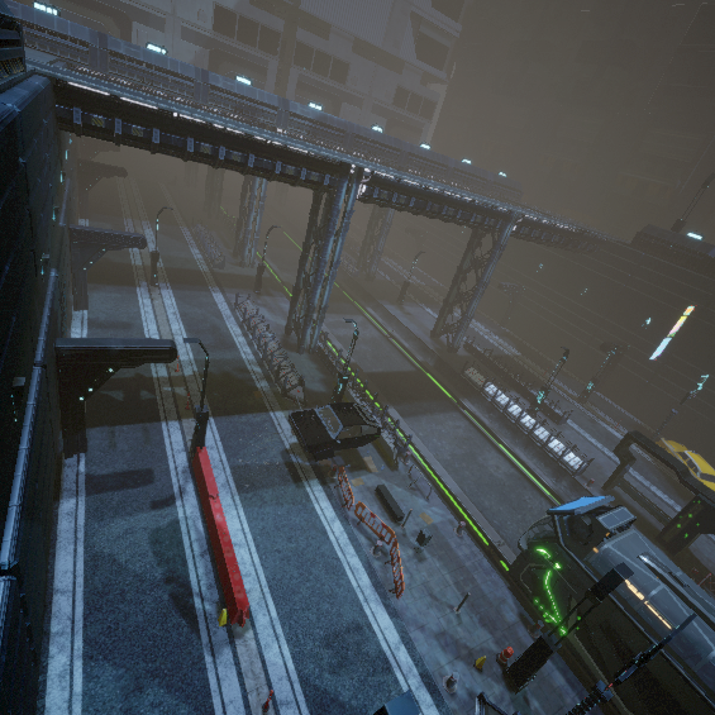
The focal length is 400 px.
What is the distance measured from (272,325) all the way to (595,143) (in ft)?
159

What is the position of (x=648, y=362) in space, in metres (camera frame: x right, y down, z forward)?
(24.16, 0.44, 32.97)

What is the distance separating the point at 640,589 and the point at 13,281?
19177 mm

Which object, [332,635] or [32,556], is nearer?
[32,556]

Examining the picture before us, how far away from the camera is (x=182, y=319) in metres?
26.8

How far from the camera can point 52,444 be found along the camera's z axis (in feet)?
39.3

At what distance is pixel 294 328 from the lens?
90.2 ft

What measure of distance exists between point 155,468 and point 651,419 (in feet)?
120

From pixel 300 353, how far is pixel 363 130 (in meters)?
22.0

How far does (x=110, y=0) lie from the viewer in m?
42.7

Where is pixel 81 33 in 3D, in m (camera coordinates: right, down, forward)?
(-16.59, -19.50, 25.18)

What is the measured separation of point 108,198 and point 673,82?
6109 centimetres

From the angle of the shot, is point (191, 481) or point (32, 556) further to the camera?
point (191, 481)

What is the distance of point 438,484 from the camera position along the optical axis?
69.8ft

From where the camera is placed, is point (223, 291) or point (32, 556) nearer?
point (32, 556)

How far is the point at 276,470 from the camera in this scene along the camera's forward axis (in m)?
17.8

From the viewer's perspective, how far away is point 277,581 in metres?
13.6

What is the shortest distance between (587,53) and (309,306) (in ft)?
168

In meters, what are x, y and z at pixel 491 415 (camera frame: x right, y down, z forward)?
(9.53, 4.14, 28.36)

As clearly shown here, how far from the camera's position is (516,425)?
27.0 meters

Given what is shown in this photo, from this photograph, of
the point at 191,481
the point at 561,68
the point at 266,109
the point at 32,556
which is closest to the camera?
the point at 32,556

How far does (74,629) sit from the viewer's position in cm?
1102

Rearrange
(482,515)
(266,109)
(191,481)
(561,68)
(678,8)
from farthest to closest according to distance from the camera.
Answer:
1. (561,68)
2. (678,8)
3. (266,109)
4. (482,515)
5. (191,481)
